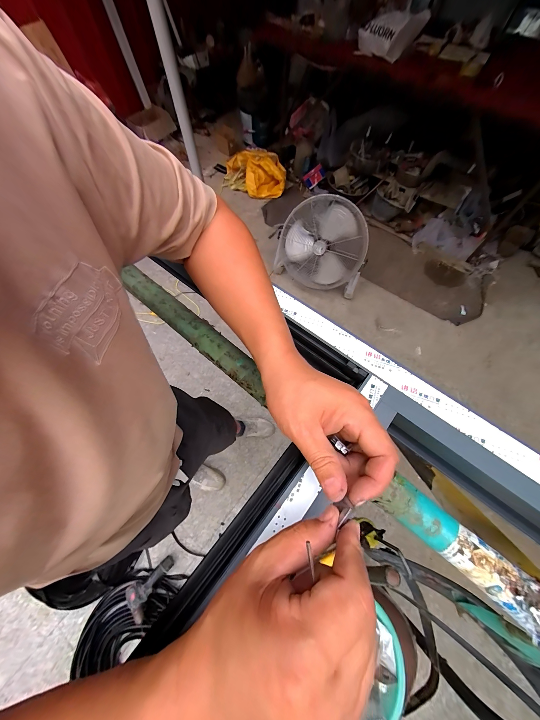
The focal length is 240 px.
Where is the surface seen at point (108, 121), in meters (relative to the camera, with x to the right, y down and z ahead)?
(-0.139, -0.205, 0.204)

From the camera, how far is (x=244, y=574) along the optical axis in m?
0.166

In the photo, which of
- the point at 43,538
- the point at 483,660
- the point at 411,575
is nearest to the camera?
the point at 43,538

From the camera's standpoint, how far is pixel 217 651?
143 mm

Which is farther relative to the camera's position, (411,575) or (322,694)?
(411,575)

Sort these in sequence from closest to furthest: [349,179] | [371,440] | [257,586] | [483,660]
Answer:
[257,586] → [371,440] → [483,660] → [349,179]

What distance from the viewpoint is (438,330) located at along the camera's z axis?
5.518 ft

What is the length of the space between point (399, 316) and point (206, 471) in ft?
5.404

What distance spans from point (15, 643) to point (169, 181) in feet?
6.467

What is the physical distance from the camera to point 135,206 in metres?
0.233

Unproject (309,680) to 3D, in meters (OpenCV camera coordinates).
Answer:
(0.019, 0.157, 0.116)

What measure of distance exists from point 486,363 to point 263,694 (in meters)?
2.028

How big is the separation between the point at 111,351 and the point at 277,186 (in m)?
2.458

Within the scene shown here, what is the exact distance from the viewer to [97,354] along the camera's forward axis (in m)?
0.222

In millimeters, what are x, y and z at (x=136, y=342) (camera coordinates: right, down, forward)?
(-149, -20, 266)

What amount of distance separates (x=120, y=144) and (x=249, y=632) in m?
0.374

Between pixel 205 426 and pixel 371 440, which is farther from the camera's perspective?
pixel 205 426

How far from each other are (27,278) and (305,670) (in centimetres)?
29.0

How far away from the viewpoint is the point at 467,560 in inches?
11.44

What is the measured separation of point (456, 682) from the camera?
23.56 inches

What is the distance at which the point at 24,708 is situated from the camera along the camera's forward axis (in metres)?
0.181

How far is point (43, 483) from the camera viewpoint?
21.0 centimetres

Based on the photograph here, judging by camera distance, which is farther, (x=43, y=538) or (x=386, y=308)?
(x=386, y=308)
